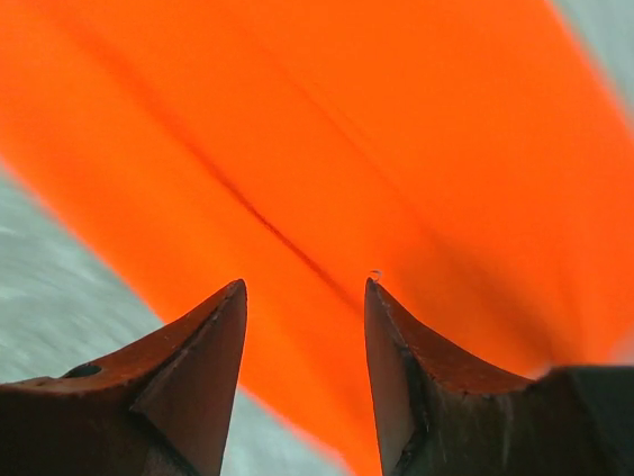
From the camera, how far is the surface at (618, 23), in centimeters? Approximately 18.8 cm.
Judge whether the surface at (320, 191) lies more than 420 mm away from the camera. no
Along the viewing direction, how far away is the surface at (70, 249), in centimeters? Looks like 25.5 cm.
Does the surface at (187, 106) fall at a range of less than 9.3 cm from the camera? no
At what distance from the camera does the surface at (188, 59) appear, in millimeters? 208 mm.
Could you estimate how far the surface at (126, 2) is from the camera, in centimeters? Looks like 20.1 cm.
